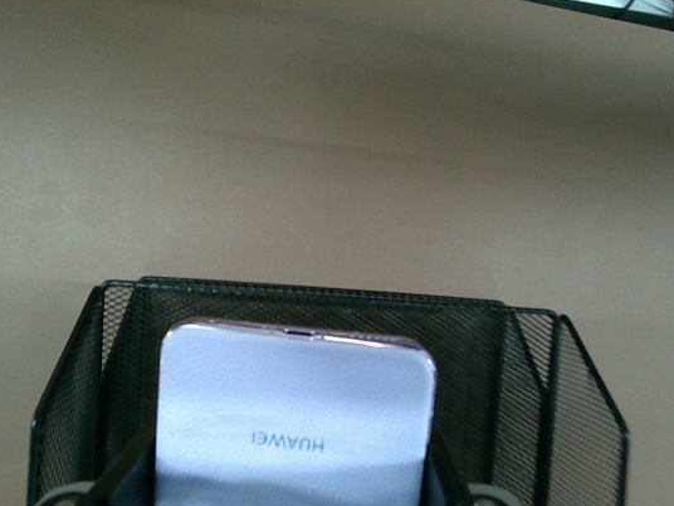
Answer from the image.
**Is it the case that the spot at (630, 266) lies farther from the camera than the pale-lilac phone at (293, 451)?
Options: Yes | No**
Yes

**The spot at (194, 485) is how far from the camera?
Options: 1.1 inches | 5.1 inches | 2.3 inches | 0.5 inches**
5.1 inches

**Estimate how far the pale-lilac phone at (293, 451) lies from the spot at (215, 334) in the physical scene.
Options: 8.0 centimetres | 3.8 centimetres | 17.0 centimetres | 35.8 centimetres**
3.8 centimetres

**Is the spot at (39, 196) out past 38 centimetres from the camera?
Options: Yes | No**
No

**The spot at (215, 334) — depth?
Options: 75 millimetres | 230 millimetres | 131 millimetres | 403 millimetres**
131 millimetres

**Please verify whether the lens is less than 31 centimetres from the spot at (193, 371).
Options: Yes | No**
Yes

